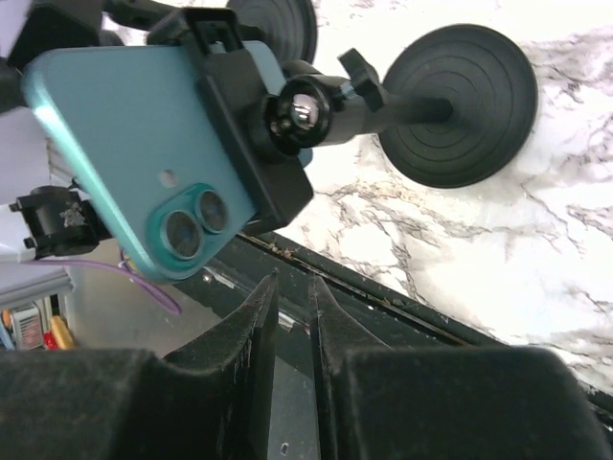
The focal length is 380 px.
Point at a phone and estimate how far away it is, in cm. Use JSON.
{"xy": [122, 114], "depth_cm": 10.7}
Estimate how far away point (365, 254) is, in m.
0.350
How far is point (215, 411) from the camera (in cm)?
5.3
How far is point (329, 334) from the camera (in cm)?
8.6
